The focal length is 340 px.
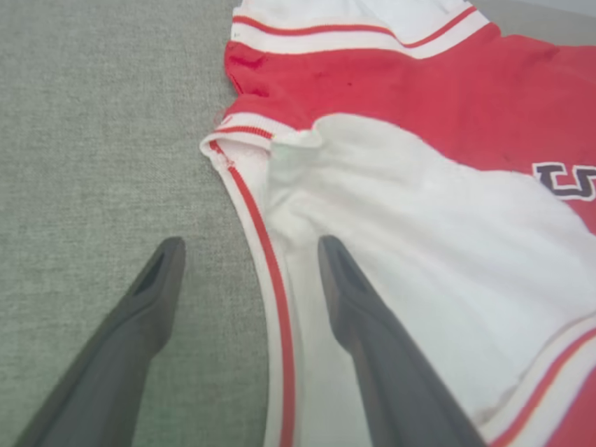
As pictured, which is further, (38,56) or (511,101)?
(511,101)

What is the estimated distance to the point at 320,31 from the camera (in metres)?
0.171

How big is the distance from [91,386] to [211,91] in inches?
5.48

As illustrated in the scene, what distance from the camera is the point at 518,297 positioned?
133 mm

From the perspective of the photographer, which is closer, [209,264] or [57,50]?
[209,264]

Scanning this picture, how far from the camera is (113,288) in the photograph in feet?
0.361

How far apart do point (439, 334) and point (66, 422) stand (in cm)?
11.3

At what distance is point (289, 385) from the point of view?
109mm

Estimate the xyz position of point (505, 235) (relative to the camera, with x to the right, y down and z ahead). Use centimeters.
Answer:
(8.0, 0.5, 13.9)

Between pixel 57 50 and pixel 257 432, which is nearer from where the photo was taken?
pixel 257 432

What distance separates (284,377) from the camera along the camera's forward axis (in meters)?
0.110

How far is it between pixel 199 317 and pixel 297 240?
0.045 m

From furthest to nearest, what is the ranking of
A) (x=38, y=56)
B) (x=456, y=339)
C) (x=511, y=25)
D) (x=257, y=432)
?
(x=511, y=25) > (x=38, y=56) > (x=456, y=339) > (x=257, y=432)

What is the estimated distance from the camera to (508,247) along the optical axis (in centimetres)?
13.7

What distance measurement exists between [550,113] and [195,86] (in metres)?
0.204

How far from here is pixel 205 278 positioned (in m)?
0.119

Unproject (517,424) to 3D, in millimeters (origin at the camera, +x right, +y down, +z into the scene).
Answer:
(72, 67, 116)

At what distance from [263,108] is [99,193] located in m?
0.074

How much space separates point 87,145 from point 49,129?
0.019m

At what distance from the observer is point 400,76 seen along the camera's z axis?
18.1cm

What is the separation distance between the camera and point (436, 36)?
0.681 ft

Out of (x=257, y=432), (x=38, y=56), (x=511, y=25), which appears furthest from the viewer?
(x=511, y=25)

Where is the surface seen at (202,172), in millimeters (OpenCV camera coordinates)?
(-39, -21, 138)
